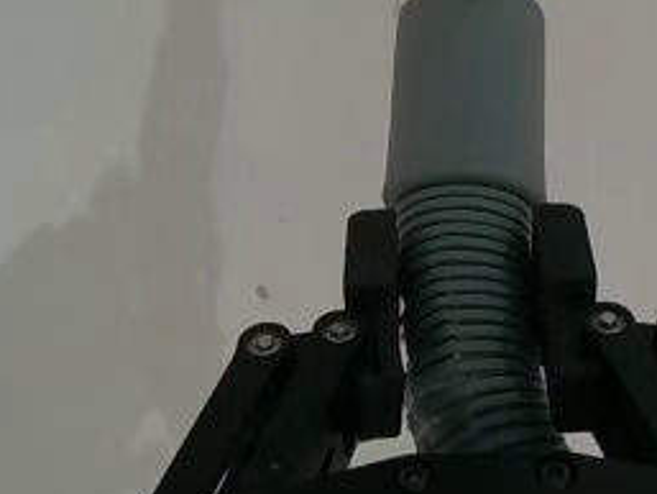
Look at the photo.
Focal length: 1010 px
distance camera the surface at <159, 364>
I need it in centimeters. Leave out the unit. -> 26.0
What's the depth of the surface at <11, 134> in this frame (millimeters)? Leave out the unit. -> 242
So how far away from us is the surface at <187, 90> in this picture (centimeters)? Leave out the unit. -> 28.0
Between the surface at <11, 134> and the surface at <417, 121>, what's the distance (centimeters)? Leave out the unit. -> 12.0
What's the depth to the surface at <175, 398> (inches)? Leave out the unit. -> 10.3
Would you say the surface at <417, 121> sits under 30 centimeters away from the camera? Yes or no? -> Yes
